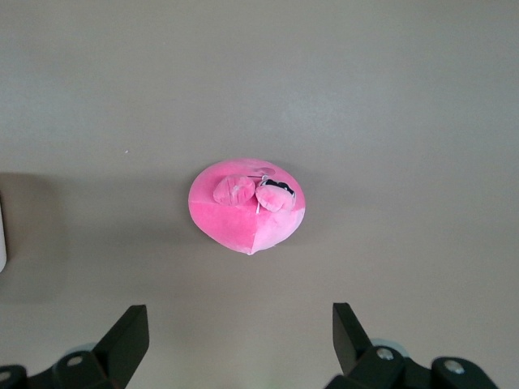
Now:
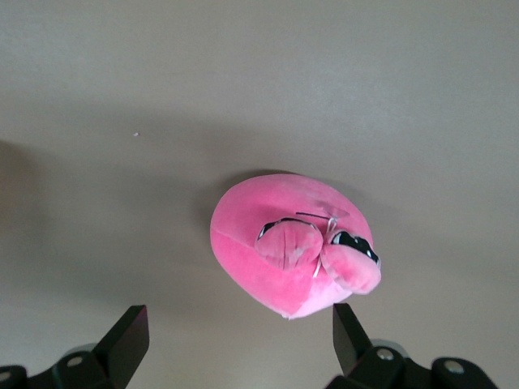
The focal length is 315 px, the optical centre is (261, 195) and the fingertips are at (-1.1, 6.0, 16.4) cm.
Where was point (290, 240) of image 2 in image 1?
[231, 183]
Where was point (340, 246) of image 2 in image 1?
[266, 185]
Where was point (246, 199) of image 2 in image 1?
[207, 175]
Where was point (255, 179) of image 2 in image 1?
[214, 165]
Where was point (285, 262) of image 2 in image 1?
[230, 197]
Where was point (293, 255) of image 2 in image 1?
[234, 190]
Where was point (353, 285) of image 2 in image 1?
[276, 206]
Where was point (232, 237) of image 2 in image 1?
[202, 202]
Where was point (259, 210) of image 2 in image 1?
[216, 179]
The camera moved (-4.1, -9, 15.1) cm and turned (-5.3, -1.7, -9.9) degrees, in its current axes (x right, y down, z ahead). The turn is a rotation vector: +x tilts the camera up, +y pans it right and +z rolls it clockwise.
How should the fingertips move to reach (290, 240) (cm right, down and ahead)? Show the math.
In image 1: (231, 183)
Lens distortion: small
Corrected for the turn = (231, 183) rotated by (5.3, 1.7, 9.9) degrees = (245, 150)
Parallax in y = 150 - 240 = -90 px
Pixels from centre = 150 - 195 = -45 px
Depth = (focal length × move down - pixels from centre × move ahead) / parallax = (315 × (-9) - (-45) × 15.1) / (-90) = (-2835 - (-679.5)) / (-90) = -2155.5 / (-90) = 23.9 cm
Right of the camera = (x - centre x) × depth / focal length = (290 - 261) × 23.9 / 315 = 2.2 cm
Down from the camera = (y - centre y) × depth / focal length = (240 - 195) × 23.9 / 315 = 3.4 cm
From the fingertips = (right, down, depth) - fingertips = (2.2, 3.4, 23.9) - (-1.1, 6.0, 16.4) = (3.3, -2.6, 7.5) cm
Between the fingers? no
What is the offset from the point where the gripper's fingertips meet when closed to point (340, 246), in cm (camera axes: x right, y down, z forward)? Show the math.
In image 1: (266, 185)
Lens distortion: small
Corrected for the turn = (266, 185) rotated by (5.3, 1.7, 9.9) degrees = (280, 158)
Parallax in y = 158 - 246 = -88 px
Pixels from centre = 158 - 195 = -37 px
Depth = (focal length × move down - pixels from centre × move ahead) / parallax = (315 × (-9) - (-37) × 15.1) / (-88) = (-2835 - (-558.7)) / (-88) = -2276.3 / (-88) = 25.9 cm
Right of the camera = (x - centre x) × depth / focal length = (340 - 261) × 25.9 / 315 = 6.5 cm
Down from the camera = (y - centre y) × depth / focal length = (246 - 195) × 25.9 / 315 = 4.2 cm
From the fingertips = (right, down, depth) - fingertips = (6.5, 4.2, 25.9) - (-1.1, 6.0, 16.4) = (7.6, -1.8, 9.5) cm
Between the fingers? no
